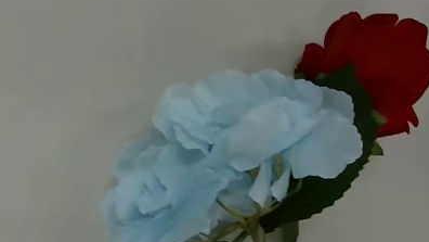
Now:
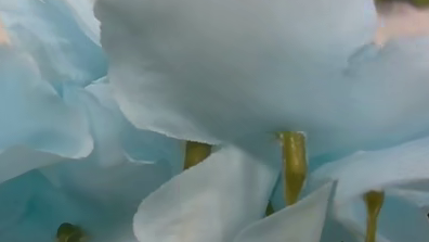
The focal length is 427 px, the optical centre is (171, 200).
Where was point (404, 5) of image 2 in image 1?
out of view
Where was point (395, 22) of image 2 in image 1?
out of view
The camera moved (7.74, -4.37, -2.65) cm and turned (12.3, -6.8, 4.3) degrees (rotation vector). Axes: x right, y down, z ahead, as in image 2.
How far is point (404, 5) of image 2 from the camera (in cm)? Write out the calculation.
Match in image 1: out of view, so can't triangulate
Depth by eye ≈ 40.4 cm
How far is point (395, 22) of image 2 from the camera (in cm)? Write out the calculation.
Match in image 1: out of view, so can't triangulate
Depth by eye ≈ 40.0 cm
